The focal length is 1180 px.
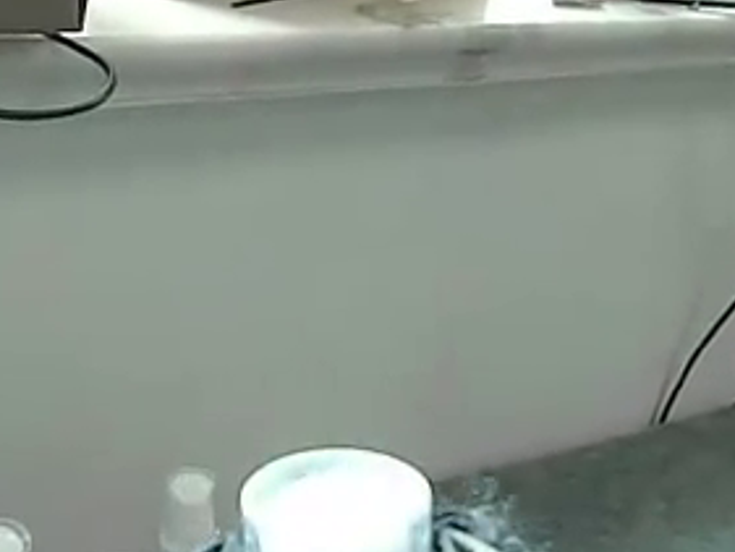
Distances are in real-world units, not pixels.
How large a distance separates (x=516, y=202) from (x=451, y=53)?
12.5cm

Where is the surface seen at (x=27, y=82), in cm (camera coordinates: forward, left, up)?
(38.5, 11.0, 6.2)

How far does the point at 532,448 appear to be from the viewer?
70.4 centimetres

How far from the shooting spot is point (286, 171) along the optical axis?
0.521 m

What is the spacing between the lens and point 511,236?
2.030 feet

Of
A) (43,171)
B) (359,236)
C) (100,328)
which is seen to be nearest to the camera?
(43,171)

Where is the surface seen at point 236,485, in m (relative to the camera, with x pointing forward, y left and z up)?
(0.583, 0.065, -0.105)

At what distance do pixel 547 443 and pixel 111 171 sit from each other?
34.8cm

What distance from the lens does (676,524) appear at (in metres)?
0.662

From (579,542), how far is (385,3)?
0.305 meters

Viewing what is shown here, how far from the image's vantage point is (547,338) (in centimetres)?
66.9

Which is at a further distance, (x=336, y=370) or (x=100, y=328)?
(x=336, y=370)

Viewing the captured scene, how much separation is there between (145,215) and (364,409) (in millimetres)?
178

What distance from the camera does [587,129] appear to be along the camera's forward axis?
615mm

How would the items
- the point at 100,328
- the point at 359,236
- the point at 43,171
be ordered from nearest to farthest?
the point at 43,171
the point at 100,328
the point at 359,236

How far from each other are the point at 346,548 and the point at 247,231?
1.332 ft

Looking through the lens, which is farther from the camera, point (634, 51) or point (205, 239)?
point (634, 51)

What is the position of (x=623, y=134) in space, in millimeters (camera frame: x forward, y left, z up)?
(632, -132, 72)

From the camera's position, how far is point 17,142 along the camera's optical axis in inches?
17.53

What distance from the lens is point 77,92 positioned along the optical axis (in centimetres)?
39.7

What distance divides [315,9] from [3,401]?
0.207 m

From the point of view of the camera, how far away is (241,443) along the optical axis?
57.4 cm
